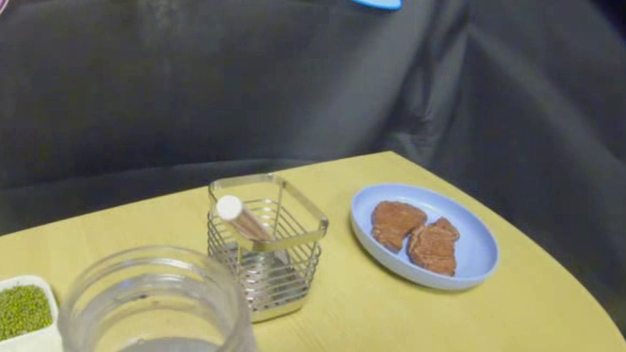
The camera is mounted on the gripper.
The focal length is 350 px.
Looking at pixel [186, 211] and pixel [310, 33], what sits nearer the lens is pixel [186, 211].
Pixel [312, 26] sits 68.1 cm from the camera.
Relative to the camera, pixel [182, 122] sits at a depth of 56.6 cm.
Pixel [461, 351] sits 29.5 cm from the camera.
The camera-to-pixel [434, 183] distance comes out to 67.3 cm.
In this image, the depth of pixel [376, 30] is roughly 80.4 cm.
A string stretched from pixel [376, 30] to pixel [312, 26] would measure 20.9 cm.
